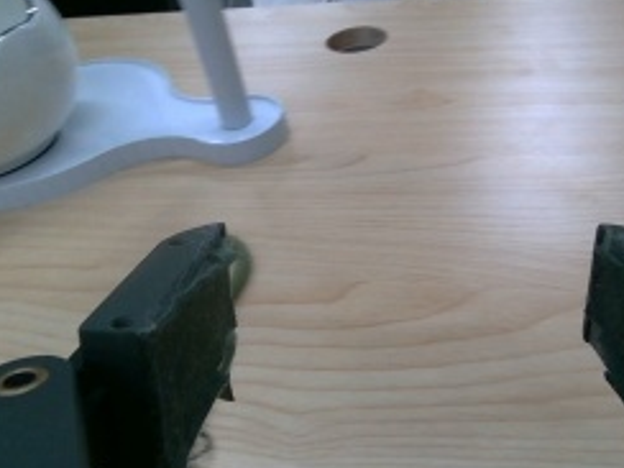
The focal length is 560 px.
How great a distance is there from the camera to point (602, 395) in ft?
0.61

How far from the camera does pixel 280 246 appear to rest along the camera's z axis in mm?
276

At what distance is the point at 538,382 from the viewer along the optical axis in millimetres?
195

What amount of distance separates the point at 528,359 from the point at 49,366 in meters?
0.18

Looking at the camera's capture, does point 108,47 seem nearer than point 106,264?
No

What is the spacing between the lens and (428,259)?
250 millimetres

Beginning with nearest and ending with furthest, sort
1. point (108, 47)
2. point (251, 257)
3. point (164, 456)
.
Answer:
point (164, 456), point (251, 257), point (108, 47)

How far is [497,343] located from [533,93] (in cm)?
19.6

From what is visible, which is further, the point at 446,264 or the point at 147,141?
the point at 147,141

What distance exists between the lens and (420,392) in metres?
0.20

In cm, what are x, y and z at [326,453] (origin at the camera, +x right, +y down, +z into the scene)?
(0.5, 7.6, 19.3)

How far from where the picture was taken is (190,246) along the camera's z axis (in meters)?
0.09

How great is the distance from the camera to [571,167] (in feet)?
0.92

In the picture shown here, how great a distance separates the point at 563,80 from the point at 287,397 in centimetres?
26.9

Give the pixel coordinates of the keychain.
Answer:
(236, 264)

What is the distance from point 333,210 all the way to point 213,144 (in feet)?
0.30

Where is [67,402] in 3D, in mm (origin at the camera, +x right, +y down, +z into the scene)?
(-26, 18, 63)

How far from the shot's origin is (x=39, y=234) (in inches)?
12.66
